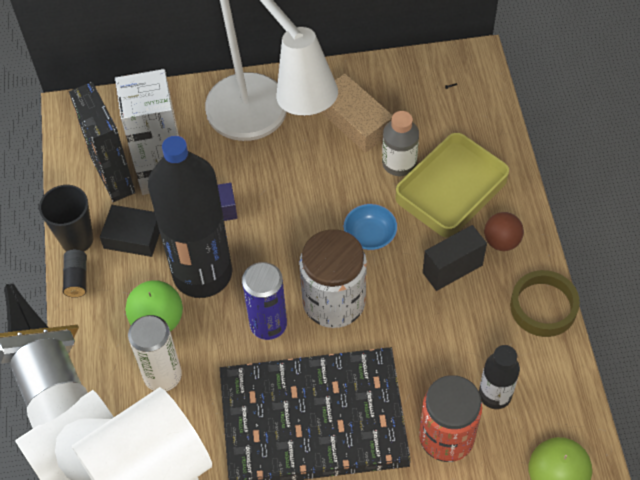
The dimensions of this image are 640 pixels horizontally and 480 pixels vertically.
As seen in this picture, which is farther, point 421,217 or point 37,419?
point 421,217

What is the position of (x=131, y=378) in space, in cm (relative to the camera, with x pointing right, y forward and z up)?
(-26.0, 160.1, -19.1)

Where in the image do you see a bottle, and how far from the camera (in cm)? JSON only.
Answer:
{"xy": [400, 144], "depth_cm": 169.8}

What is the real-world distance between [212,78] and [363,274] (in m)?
0.50

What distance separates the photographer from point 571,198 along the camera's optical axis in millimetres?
2679

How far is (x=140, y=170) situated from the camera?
1.70m

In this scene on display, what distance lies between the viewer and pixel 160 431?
1.13 meters

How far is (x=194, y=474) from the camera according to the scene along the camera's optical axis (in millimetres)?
1154

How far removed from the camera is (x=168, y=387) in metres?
1.58

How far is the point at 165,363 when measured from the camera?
4.986ft

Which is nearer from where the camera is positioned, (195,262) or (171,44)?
(195,262)

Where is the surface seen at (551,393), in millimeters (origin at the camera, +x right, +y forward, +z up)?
(314, 1575, -208)

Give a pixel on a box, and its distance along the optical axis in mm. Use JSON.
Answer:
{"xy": [102, 141], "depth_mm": 1626}

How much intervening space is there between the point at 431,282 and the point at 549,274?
0.17 meters

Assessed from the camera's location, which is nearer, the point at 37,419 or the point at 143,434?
the point at 143,434

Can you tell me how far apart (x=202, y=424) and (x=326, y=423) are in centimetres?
17.0

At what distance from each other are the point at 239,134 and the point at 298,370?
41.7 centimetres

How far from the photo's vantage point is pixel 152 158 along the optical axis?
168.5 cm

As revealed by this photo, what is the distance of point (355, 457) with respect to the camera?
4.933 ft
